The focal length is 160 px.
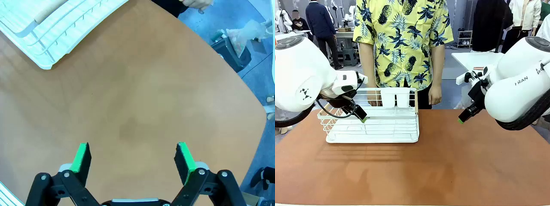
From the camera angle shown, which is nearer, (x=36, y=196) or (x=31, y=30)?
(x=36, y=196)

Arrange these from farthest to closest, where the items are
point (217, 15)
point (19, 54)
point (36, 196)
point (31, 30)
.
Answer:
point (217, 15), point (19, 54), point (31, 30), point (36, 196)

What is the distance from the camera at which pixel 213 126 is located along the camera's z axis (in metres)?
0.340

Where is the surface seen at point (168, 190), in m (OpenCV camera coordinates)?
(0.067, 0.186, 0.303)

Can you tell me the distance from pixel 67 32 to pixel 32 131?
9.08 inches

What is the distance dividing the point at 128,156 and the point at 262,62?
214.6 cm

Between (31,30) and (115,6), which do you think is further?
(115,6)

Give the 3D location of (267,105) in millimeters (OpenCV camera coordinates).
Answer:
(1582, -11, 1414)

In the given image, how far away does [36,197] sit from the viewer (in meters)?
0.067

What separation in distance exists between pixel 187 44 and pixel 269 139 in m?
1.924

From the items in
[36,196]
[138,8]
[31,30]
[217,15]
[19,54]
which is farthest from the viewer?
[217,15]

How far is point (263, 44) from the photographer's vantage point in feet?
5.181

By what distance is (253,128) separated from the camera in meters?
0.371

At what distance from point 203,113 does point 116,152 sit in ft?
0.698

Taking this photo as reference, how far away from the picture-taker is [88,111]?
0.961 feet

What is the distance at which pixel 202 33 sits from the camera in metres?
1.265

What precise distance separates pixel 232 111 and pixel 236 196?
348 mm

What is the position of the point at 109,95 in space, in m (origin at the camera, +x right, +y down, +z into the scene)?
(-0.056, -0.021, 0.304)

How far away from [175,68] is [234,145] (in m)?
0.255

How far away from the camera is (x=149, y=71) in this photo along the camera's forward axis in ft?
1.069

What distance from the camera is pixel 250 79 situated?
140.2cm

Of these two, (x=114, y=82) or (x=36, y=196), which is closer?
(x=36, y=196)

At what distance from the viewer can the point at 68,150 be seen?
27.6 cm
